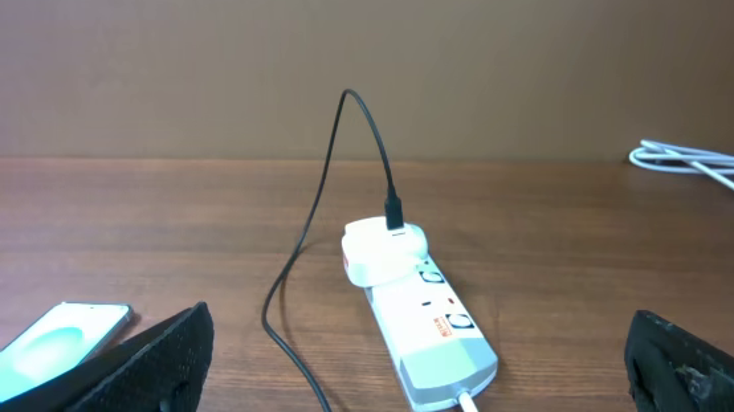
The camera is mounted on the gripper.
Operator: How far are the pincers' tips from the phone located at (77, 326), in centimetres?
Robot: 36.4
